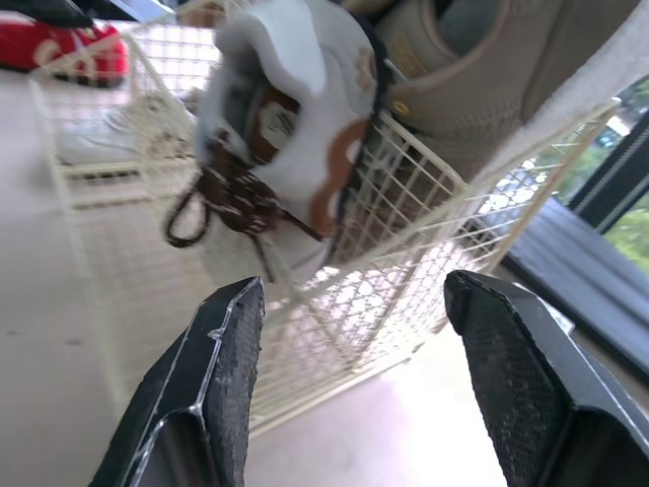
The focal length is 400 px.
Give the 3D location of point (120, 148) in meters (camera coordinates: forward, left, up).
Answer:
(0.363, 0.188, 0.090)

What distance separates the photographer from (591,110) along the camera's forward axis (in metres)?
0.163

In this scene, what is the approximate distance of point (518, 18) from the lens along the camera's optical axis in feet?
0.432

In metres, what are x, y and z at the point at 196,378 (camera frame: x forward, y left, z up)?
(0.061, 0.020, -0.021)

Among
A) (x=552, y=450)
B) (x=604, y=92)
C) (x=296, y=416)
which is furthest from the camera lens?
(x=296, y=416)

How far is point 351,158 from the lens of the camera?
0.506 feet

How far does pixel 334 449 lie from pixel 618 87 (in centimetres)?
24.4

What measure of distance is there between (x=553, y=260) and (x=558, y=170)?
29.7 centimetres

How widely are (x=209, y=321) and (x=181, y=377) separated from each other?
1.3cm

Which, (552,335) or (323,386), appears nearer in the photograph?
(552,335)

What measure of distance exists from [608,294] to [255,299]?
45.9cm

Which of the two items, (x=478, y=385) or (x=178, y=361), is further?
(x=478, y=385)

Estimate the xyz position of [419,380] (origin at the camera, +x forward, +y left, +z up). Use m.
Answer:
(0.311, -0.075, -0.106)

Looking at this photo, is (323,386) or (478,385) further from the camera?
(323,386)

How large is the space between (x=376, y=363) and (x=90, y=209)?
27.4 centimetres

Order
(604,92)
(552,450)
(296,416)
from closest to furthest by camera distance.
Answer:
(552,450), (604,92), (296,416)

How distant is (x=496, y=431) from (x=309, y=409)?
20.6 cm

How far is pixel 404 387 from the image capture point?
30.3 cm

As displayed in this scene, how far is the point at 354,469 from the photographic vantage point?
0.815 ft

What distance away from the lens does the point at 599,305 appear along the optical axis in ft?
1.320

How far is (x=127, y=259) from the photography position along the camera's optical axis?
320 millimetres

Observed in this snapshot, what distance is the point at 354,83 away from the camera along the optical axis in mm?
144

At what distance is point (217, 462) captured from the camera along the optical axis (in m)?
0.062
